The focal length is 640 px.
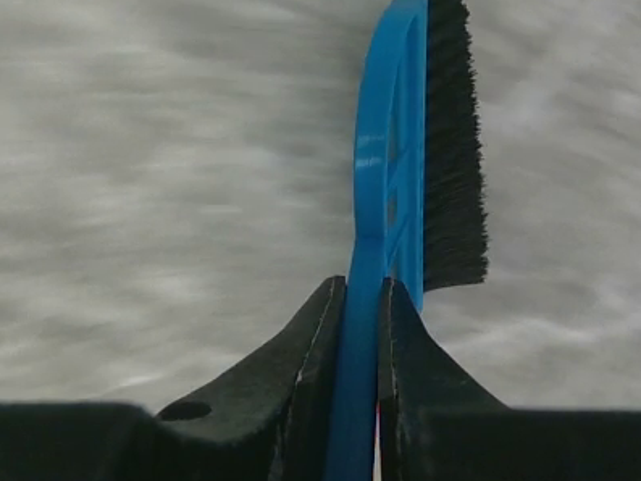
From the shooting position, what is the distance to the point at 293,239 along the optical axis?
207mm

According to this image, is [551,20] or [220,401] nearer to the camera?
[220,401]

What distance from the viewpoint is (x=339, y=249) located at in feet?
0.696

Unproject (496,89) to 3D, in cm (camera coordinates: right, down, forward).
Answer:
(5.7, -4.9, 20.1)

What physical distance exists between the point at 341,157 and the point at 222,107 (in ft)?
0.130

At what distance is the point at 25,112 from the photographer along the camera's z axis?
0.174 m

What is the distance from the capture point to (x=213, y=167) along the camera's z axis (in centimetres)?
19.1

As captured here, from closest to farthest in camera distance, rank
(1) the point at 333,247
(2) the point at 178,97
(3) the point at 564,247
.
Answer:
1. (2) the point at 178,97
2. (1) the point at 333,247
3. (3) the point at 564,247

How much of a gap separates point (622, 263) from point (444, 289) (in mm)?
78

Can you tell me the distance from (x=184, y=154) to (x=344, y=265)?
0.064 metres

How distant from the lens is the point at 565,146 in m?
0.216

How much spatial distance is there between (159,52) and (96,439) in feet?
0.506

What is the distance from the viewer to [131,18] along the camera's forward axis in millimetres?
169

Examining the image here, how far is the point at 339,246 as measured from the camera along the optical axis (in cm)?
21.1

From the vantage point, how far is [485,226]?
0.727ft

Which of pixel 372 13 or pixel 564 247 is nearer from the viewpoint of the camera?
pixel 372 13

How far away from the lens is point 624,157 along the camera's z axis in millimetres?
224

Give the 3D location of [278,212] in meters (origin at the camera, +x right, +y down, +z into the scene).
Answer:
(-0.013, -0.009, 0.202)

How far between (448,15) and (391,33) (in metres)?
0.049

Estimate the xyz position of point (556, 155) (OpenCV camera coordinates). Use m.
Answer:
(0.083, -0.030, 0.217)

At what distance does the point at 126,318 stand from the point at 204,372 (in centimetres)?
3.3

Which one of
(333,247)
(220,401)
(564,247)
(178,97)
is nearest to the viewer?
(220,401)

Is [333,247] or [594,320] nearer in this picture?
[333,247]
